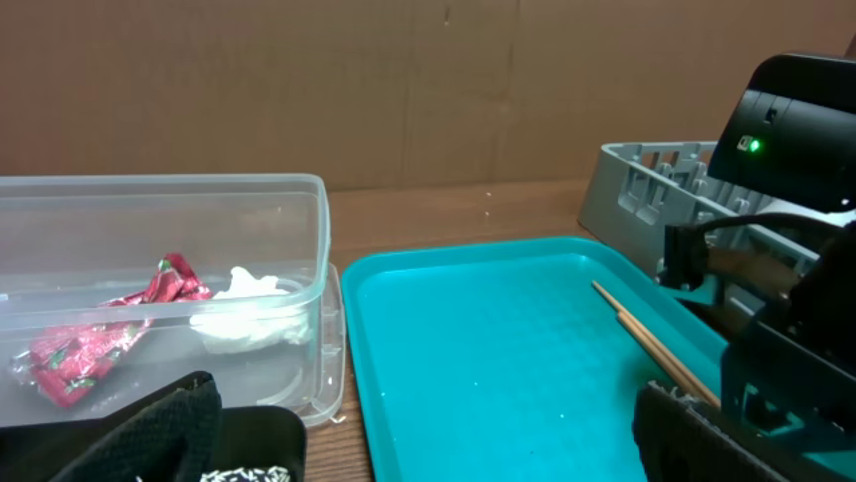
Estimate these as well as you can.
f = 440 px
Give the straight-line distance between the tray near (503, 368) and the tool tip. I estimate 257 millimeters.
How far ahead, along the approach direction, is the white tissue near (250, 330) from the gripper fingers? It's 127 millimeters.
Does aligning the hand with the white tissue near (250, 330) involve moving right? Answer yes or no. No.
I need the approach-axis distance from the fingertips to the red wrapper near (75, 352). Around 127 millimeters forward.
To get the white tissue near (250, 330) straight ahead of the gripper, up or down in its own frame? Shift down.
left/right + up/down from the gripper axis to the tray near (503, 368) The sideways and vertical offset from the gripper's axis to the tray near (503, 368) is 58 millimeters right and 164 millimeters down.
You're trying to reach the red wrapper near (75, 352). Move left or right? Left.
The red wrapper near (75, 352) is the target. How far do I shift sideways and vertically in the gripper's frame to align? The gripper should go 207 millimeters left and 97 millimeters down.
